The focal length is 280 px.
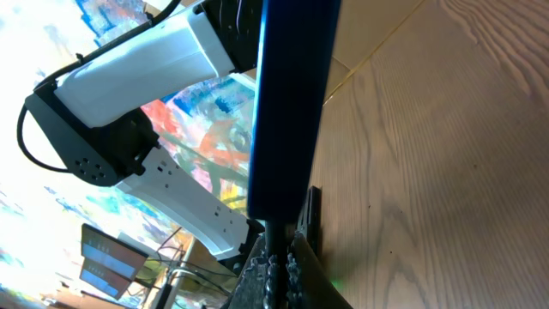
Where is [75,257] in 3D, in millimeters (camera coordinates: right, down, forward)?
(-1495, 793, 2102)

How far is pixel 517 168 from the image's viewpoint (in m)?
0.291

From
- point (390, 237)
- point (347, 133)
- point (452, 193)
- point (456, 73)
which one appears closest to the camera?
point (452, 193)

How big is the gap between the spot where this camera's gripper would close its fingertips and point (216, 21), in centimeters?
16.8

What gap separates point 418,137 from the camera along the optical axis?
44.8 centimetres

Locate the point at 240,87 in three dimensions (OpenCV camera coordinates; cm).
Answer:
(-10.5, -22.0, 94.3)

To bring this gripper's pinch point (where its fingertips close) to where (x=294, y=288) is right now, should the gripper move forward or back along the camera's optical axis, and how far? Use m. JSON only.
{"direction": "back", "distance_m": 0.036}

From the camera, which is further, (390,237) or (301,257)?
(390,237)

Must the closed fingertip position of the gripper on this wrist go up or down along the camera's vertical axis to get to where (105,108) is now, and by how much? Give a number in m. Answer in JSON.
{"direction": "up", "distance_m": 0.078}

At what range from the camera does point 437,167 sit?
0.383 metres

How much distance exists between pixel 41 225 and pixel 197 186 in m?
2.106

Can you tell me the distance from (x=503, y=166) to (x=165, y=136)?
3.630 feet

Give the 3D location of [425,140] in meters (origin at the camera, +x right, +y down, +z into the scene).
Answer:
(0.239, -0.020, 0.431)

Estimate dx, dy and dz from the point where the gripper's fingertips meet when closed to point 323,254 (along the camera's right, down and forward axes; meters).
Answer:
(0.096, 0.151, 0.414)

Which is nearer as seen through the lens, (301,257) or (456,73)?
(301,257)

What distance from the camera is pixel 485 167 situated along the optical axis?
322 mm

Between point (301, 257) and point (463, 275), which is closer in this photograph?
point (301, 257)

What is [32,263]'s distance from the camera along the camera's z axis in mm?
2338

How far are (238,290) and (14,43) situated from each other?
1.333 metres

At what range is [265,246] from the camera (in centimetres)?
7.5

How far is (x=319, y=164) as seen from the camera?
72.1cm

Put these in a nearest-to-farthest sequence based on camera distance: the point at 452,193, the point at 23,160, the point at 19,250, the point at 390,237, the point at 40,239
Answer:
the point at 452,193 → the point at 390,237 → the point at 23,160 → the point at 40,239 → the point at 19,250

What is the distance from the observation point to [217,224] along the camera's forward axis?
40.6 cm

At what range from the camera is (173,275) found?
152.0 centimetres

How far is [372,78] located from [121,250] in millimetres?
1629

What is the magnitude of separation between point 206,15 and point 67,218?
2.055 metres

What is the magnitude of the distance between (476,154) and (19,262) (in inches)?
129.02
